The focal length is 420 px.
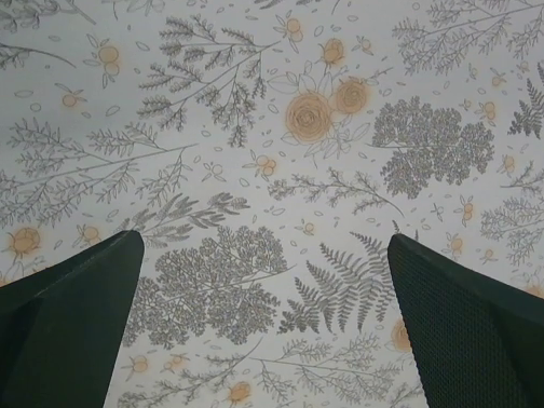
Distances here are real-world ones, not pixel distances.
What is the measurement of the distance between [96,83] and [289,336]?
263mm

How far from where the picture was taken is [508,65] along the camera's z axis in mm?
384

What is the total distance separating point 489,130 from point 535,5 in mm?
118

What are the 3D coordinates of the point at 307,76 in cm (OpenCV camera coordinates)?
(2.8, -10.2, 33.4)

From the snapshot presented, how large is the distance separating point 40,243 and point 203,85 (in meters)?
0.17

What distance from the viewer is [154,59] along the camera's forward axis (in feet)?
0.98

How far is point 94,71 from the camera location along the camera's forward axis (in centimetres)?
29.0

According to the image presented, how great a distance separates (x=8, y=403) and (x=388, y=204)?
343 mm

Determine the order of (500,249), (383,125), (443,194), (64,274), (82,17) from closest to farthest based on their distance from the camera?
(64,274), (82,17), (383,125), (443,194), (500,249)

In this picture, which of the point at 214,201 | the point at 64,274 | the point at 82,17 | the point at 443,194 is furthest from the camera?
the point at 443,194

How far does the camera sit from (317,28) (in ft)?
1.07

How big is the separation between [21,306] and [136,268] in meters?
0.07

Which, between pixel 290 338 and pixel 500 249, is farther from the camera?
pixel 500 249

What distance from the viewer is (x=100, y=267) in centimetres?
11.5

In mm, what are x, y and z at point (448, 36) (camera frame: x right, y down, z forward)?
(153, -145, 361)

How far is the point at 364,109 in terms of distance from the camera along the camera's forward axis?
0.35 m

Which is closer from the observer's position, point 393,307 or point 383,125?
point 383,125

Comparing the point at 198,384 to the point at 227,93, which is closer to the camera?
the point at 227,93

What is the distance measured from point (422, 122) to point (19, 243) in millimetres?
338

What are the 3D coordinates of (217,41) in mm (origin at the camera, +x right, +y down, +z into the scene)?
(-40, -120, 309)

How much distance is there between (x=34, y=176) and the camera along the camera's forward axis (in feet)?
0.97

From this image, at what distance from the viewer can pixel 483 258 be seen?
16.82 inches

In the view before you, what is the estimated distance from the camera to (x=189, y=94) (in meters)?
0.31
